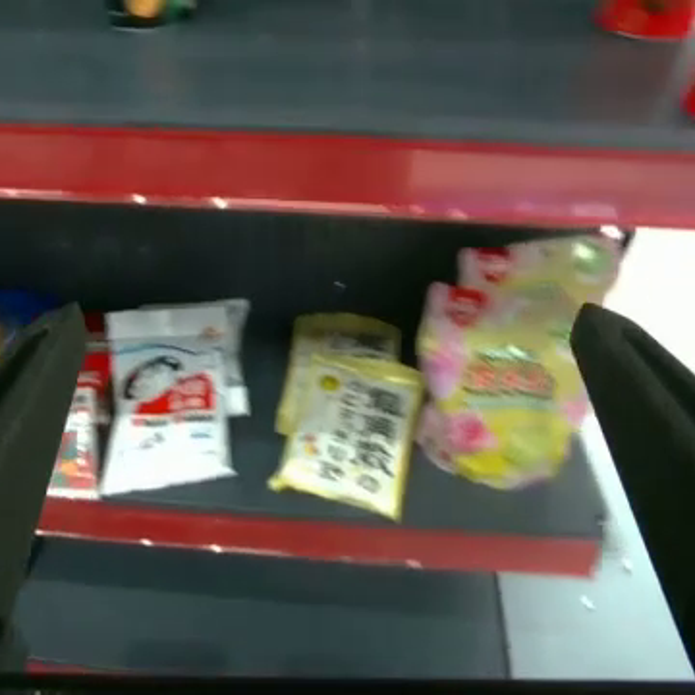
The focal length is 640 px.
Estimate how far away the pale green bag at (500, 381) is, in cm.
65.8
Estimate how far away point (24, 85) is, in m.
0.386
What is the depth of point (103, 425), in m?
0.715
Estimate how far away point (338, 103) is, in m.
0.359
